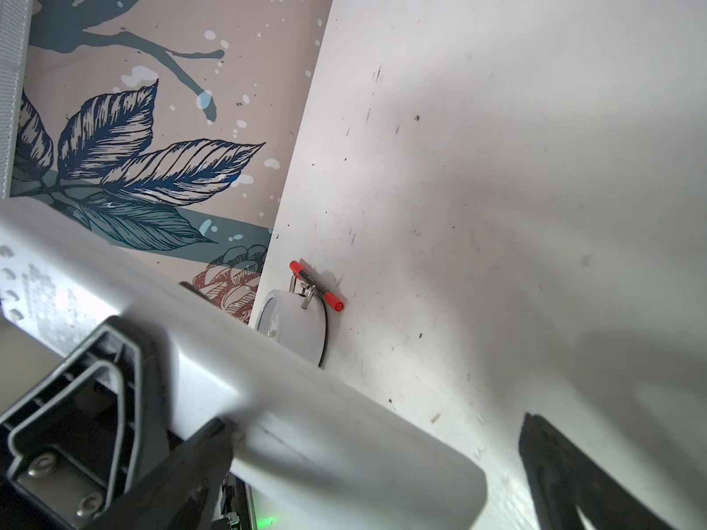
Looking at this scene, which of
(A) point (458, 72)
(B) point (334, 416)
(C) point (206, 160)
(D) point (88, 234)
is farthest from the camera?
(C) point (206, 160)

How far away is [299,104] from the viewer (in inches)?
21.58

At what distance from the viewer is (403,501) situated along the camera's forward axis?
8.0cm

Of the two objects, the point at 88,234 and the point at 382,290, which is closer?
the point at 88,234

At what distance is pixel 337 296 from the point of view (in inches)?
11.21

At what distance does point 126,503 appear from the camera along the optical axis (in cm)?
6.6

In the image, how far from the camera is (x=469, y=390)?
147 millimetres

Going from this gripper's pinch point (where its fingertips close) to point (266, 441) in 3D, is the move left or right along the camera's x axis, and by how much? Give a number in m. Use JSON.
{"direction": "left", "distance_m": 0.031}

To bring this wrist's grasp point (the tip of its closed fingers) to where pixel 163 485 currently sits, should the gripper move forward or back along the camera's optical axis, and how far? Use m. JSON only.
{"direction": "back", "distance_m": 0.024}

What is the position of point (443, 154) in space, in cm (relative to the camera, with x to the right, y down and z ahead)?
(5.9, -6.8, 19.0)

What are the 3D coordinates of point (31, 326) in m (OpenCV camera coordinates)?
(-0.117, 0.021, 0.120)

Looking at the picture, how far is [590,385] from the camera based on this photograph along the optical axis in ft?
0.339

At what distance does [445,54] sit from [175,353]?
0.760 ft

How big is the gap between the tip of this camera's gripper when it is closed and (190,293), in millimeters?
73

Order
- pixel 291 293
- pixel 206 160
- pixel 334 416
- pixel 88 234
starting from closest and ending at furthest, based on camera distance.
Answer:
1. pixel 334 416
2. pixel 88 234
3. pixel 291 293
4. pixel 206 160

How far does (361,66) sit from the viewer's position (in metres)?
0.324

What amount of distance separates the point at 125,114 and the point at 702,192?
613 mm

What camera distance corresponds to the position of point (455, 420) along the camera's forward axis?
152 millimetres

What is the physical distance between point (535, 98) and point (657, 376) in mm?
122

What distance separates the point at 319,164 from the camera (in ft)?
1.263

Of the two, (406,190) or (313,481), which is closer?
(313,481)

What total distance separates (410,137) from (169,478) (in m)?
0.223

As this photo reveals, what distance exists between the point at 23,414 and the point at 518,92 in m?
0.241

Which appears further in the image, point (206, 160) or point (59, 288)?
point (206, 160)

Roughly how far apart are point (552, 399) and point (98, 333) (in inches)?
6.23

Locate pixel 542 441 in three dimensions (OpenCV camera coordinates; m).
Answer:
(0.053, 0.046, 0.080)

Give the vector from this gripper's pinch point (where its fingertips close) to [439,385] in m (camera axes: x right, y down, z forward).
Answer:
(0.042, 0.014, 0.069)
